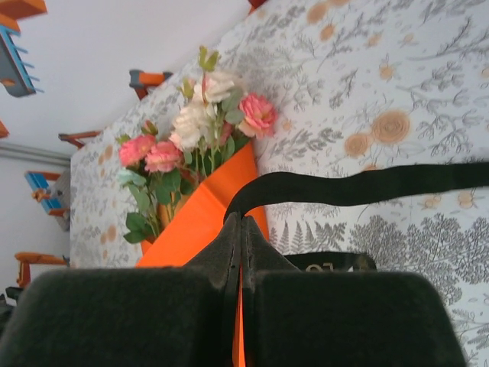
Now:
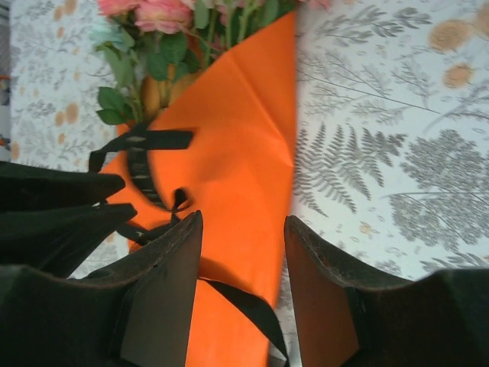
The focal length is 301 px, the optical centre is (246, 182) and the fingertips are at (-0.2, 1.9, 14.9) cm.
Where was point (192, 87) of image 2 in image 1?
[182, 209]
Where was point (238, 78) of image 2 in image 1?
[213, 199]
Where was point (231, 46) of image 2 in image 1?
[207, 176]
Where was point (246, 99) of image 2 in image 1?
[221, 212]
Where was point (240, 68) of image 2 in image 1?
[212, 192]
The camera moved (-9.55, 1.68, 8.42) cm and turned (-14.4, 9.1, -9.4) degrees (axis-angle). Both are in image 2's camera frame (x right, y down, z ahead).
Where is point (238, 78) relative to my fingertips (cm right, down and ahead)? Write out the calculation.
Match in image 1: (213, 199)
Lens distortion: small
Corrected for the turn = (213, 199) rotated by (14.4, -9.1, 9.4) degrees = (166, 112)
Shift in x = 166 - 238 = -72 px
Pixels from centre = 166 - 246 = -80 px
Depth = (focal length * move right - pixels from centre * move ahead) / shift = (301 * (-9.55) - (-80) * 8.42) / (-72) = (-2874.55 - (-673.6)) / (-72) = -2200.95 / (-72) = 30.6 cm
Right of the camera = (x - centre x) * depth / focal length = (238 - 246) * 30.6 / 301 = -0.8 cm
Down from the camera = (y - centre y) * depth / focal length = (78 - 182) * 30.6 / 301 = -10.6 cm
Offset = (right, down, depth) - fingertips = (-0.8, -10.6, 30.6) - (-0.2, 1.9, 14.9) = (-0.6, -12.5, 15.7) cm
Between the fingers? no
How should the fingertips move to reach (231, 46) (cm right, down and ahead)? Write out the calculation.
Match in image 1: (207, 176)
Lens distortion: small
Corrected for the turn = (207, 176) rotated by (14.4, -9.1, 9.4) degrees = (162, 86)
Shift in x = 162 - 231 = -69 px
Pixels from centre = 162 - 246 = -84 px
Depth = (focal length * move right - pixels from centre * move ahead) / shift = (301 * (-9.55) - (-84) * 8.42) / (-69) = (-2874.55 - (-707.28)) / (-69) = -2167.27 / (-69) = 31.4 cm
Right of the camera = (x - centre x) * depth / focal length = (231 - 246) * 31.4 / 301 = -1.6 cm
Down from the camera = (y - centre y) * depth / focal length = (46 - 182) * 31.4 / 301 = -14.2 cm
Offset = (right, down, depth) - fingertips = (-1.6, -14.2, 31.4) - (-0.2, 1.9, 14.9) = (-1.4, -16.1, 16.5) cm
Between the fingers? no
